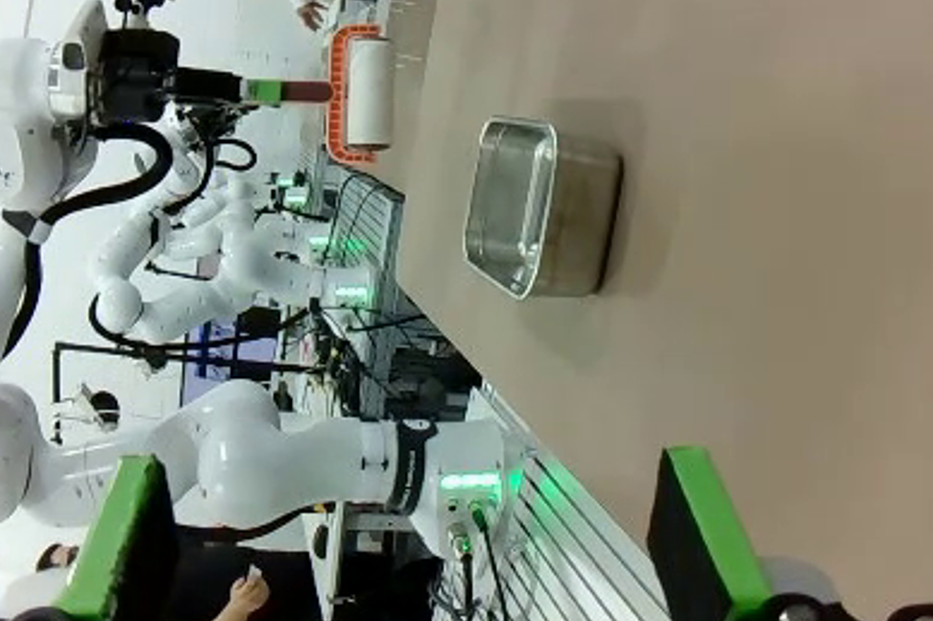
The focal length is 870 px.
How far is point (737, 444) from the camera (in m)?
0.430
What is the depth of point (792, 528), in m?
0.375
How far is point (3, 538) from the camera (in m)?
3.733
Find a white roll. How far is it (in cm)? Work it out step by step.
Location: (368, 109)
Edges: (369, 39), (369, 147)
Apparent size = 147 - 39 = 108 px
Physical size ≈ 10.5 cm
Distance from the camera = focal length * physical size / apparent size = 870 * 10.5 / 108 = 84.6 cm
